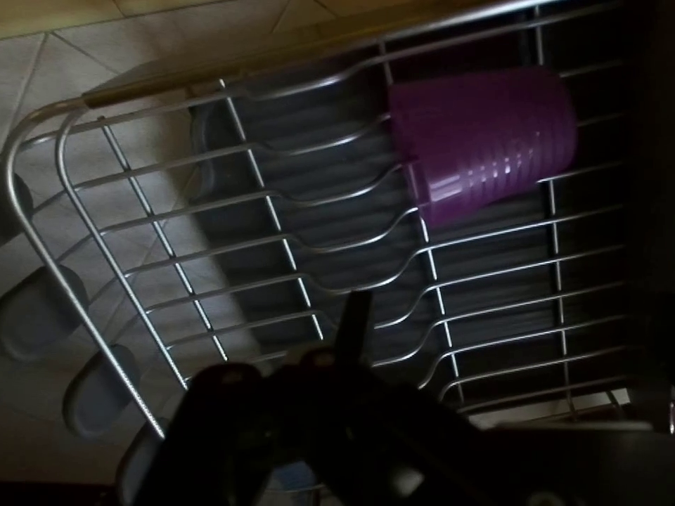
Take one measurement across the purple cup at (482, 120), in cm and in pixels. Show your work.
True size ~ 6.6 cm
Edges: (466, 73), (509, 197)
Apparent size = sqrt((509 - 466)**2 + (197 - 73)**2) = 131 px
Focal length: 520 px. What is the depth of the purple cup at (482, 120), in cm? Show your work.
Distance from the camera = focal length * true size / apparent size = 520 * 6.6 / 131 = 26.2 cm
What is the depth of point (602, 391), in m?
0.419
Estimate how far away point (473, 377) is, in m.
0.403
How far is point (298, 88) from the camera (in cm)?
26.0
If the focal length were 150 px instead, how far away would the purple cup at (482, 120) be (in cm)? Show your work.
Distance from the camera = focal length * true size / apparent size = 150 * 6.6 / 131 = 7.6 cm
